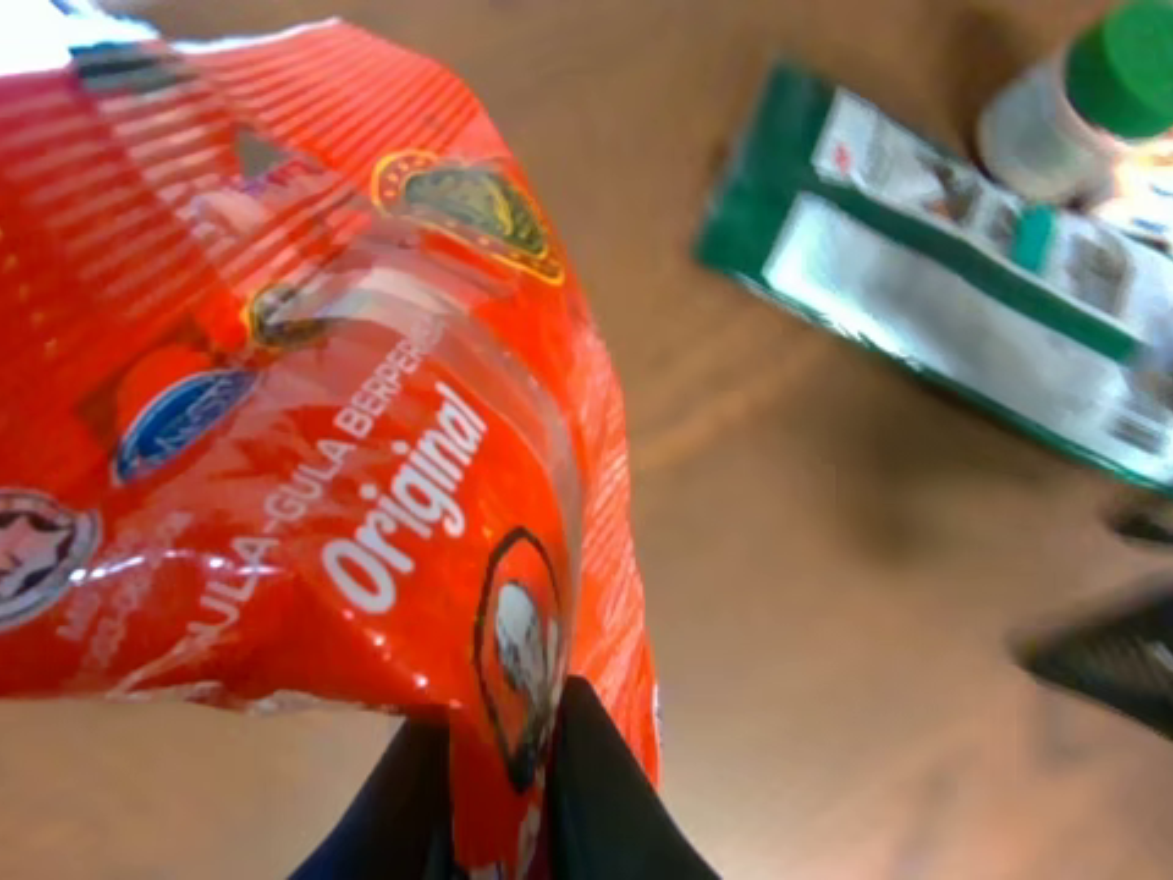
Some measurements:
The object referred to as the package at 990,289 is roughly 9.4 in long.
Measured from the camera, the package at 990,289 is 16.2 in away.
